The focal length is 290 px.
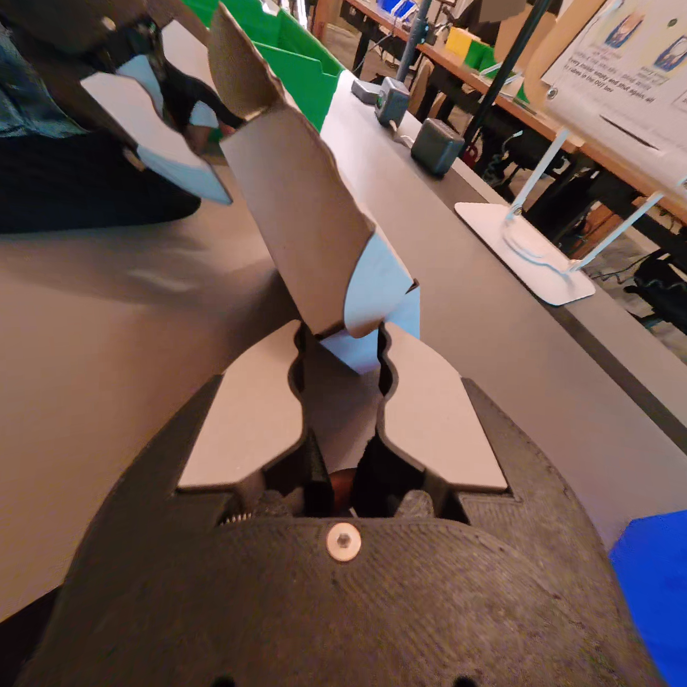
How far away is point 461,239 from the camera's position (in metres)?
0.419

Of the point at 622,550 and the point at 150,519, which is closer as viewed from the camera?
the point at 150,519

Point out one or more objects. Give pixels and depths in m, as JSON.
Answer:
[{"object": "blue bin", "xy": [654, 594], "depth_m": 0.150}, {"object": "green bin", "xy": [297, 70], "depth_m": 0.323}, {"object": "grey table", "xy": [483, 334], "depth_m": 0.309}, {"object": "sign stand", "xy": [520, 253], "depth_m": 0.435}]

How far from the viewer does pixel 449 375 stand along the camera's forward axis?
3.74 inches

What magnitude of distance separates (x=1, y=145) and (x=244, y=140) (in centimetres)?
22.2

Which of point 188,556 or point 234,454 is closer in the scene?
point 188,556

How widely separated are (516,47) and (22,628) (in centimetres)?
184.2

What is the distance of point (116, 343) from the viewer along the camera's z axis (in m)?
0.183

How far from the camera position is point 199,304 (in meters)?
0.218

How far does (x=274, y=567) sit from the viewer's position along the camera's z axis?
0.153ft

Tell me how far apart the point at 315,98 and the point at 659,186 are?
15.60 inches

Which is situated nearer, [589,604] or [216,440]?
[589,604]

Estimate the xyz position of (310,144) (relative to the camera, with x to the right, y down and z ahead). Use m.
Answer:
(-0.015, -0.089, 0.129)

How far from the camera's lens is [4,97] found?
0.201m

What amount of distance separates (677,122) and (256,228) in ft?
1.450

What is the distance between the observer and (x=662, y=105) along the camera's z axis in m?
0.301

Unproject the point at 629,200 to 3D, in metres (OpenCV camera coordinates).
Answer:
(1.251, -0.627, 1.261)

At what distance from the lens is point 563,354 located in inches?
13.20
